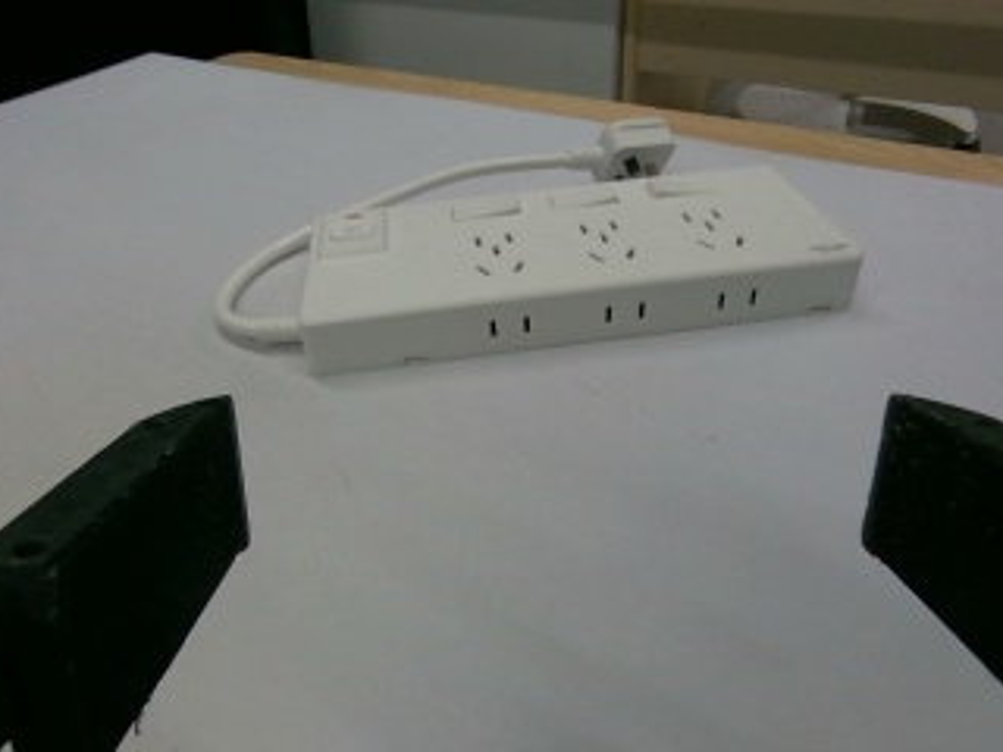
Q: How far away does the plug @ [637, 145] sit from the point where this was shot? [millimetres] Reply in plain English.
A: The depth of the plug @ [637, 145] is 331 mm.
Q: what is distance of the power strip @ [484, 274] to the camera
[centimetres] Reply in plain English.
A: The power strip @ [484, 274] lies at roughly 26.0 cm from the camera.
